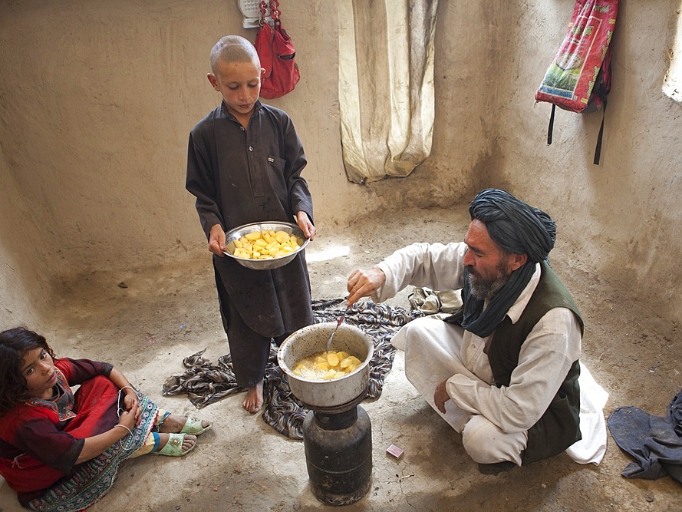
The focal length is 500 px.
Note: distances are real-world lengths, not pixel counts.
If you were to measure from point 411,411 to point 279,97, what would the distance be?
8.82 feet

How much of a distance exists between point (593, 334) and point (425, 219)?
2066mm

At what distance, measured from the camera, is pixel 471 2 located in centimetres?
434

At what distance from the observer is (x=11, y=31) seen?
3385 mm

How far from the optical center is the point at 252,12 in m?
3.68

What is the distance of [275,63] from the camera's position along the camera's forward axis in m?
3.80

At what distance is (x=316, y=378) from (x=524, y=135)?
3.25 meters

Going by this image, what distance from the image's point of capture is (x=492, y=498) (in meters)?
2.24

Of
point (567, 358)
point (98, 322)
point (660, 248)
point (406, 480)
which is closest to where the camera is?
point (567, 358)

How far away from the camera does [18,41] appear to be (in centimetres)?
342

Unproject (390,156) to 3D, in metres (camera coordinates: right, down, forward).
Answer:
(0.47, -0.95, 4.76)

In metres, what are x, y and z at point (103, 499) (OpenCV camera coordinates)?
(-1.11, 1.14, 2.34)

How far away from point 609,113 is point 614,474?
2.28 meters

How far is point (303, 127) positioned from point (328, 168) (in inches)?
17.6

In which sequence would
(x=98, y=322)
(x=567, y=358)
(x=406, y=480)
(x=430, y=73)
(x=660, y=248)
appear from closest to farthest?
(x=567, y=358) < (x=406, y=480) < (x=660, y=248) < (x=98, y=322) < (x=430, y=73)

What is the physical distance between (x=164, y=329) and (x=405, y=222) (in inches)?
96.4

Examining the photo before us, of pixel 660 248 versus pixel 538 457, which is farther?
pixel 660 248

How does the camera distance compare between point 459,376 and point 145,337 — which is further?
point 145,337

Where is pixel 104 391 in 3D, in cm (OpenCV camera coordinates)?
(-115, 66, 244)

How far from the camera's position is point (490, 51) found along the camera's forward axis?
452 cm

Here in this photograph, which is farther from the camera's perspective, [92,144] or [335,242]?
[335,242]

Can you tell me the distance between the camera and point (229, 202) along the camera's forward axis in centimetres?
249

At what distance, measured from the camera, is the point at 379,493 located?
231 centimetres
